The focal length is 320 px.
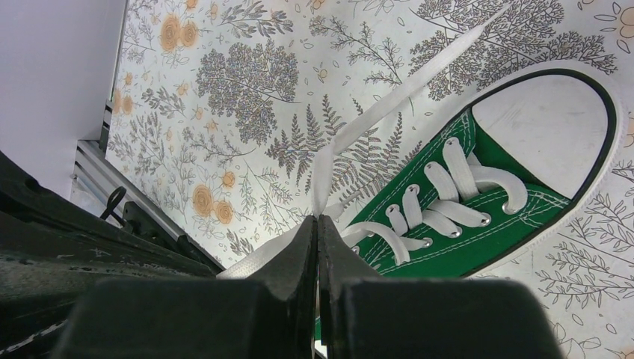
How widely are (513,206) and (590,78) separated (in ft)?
0.287

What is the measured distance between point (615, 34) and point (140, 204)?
1.752ft

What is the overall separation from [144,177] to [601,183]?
504 mm

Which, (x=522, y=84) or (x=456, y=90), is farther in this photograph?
(x=456, y=90)

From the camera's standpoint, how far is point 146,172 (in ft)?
1.517

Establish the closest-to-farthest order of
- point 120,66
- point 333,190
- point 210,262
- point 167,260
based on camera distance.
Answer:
point 167,260 < point 333,190 < point 210,262 < point 120,66

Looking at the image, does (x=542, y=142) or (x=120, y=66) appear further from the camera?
(x=120, y=66)

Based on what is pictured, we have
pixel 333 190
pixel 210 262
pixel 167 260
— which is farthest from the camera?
pixel 210 262

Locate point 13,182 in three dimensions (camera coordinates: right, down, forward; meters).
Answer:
(-0.109, 0.000, 0.114)

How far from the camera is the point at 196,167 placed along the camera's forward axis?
398 mm

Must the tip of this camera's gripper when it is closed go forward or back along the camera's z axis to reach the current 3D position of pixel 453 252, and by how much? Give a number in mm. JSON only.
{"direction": "forward", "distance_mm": 50}

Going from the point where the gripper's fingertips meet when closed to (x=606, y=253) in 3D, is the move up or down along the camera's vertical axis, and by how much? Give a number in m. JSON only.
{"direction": "down", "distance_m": 0.023}

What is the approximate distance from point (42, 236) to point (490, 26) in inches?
10.36

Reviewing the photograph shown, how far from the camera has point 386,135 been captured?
259 mm

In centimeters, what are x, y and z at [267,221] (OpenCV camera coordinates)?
(-5.5, 4.0, 33.7)

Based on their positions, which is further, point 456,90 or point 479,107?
point 456,90

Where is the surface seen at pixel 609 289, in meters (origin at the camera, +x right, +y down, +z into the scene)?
(0.170, 0.062, 0.188)

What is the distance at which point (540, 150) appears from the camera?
0.182m

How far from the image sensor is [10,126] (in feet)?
1.669

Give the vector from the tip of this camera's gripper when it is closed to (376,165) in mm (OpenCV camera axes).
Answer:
(47, -33, 116)

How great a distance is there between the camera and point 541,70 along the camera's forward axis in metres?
0.197

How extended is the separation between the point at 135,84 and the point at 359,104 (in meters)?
0.370

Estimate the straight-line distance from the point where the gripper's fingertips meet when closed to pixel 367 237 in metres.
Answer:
0.057

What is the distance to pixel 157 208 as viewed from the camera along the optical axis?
45.6 centimetres

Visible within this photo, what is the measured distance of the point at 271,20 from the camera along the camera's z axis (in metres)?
0.318

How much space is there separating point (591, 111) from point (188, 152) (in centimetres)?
39.1

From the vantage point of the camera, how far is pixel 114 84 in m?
0.516
